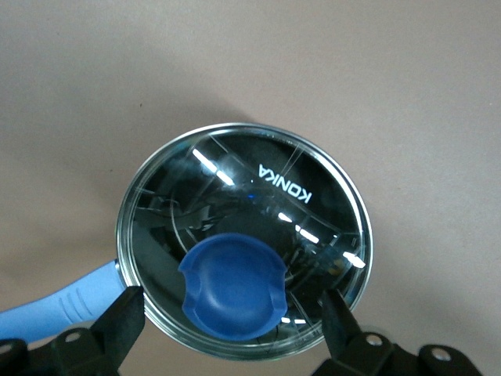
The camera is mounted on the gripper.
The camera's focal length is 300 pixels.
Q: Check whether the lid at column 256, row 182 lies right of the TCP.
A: Yes.
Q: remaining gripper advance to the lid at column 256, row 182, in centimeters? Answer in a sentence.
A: The forward offset of the lid at column 256, row 182 from the gripper's fingertips along the approach axis is 4.6 centimeters.
